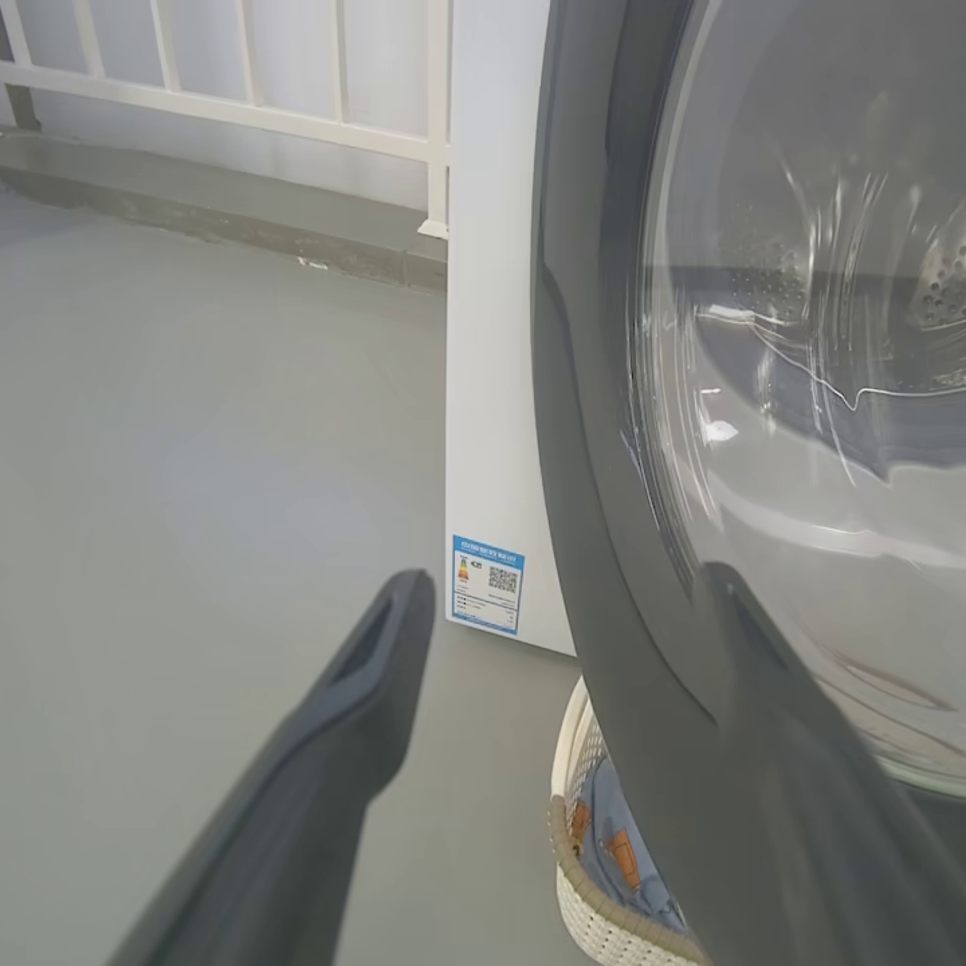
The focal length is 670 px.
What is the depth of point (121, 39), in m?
1.09
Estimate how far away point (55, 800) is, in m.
0.47
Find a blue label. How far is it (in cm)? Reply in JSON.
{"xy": [485, 582], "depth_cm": 58.8}
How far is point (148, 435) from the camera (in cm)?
77.7
